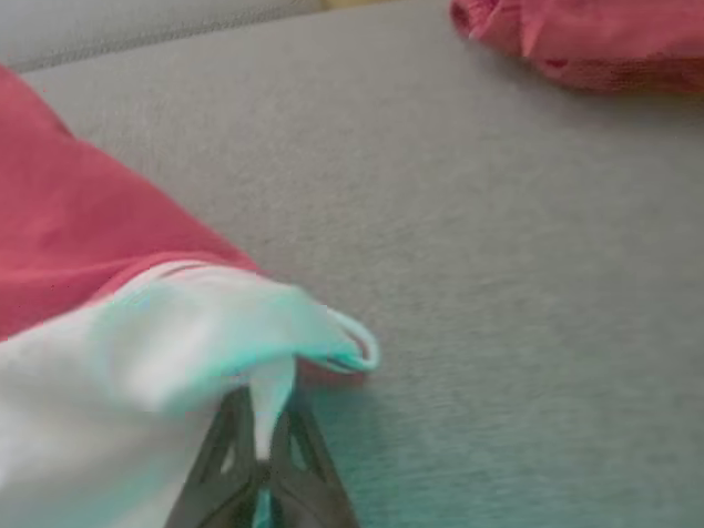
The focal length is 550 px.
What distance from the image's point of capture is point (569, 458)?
121mm

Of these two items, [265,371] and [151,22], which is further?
[151,22]

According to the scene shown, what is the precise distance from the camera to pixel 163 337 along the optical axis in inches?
3.66

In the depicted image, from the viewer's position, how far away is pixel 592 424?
12.7 centimetres

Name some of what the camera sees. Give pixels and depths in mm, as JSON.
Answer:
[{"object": "white sleeve", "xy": [123, 402], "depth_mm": 89}]

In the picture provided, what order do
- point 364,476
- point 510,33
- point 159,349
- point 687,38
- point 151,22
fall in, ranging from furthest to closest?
point 151,22 > point 510,33 > point 687,38 > point 364,476 > point 159,349

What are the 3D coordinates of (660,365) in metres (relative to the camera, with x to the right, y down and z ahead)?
(0.072, 0.025, 0.139)

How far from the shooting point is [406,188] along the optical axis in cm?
19.2

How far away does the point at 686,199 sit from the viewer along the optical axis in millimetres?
185

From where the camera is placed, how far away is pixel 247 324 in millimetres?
96

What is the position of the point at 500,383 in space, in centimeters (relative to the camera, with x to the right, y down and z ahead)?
(3.5, 2.9, 13.4)

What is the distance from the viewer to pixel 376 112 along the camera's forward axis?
0.233 m

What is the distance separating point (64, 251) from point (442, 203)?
11.4cm

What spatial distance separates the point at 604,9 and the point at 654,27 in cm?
1.7

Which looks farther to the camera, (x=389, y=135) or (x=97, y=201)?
(x=389, y=135)

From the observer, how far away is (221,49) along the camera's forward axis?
31.5cm

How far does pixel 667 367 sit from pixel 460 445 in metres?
0.054

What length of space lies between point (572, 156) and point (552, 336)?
0.267 ft
